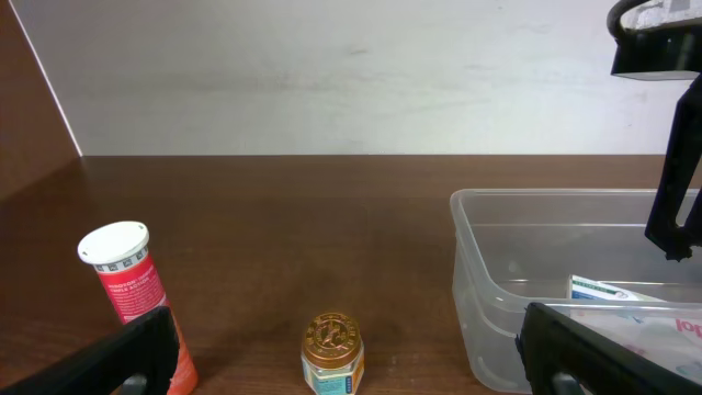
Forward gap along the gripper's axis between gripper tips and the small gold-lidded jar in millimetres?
Looks like 100 mm.
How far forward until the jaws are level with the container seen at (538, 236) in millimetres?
Roughly 193 mm.
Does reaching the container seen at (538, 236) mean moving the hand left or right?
Right, no doubt.
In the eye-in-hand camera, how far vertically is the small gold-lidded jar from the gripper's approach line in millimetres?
Just 120 mm down.
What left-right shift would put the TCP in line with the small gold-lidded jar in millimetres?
It's 12 mm left.
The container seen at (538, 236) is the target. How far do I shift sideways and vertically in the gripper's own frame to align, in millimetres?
Go 162 mm right and 94 mm down.
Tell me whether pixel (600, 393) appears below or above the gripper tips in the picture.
Pixel (600, 393) appears below the gripper tips in the picture.
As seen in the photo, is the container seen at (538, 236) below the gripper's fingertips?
No.
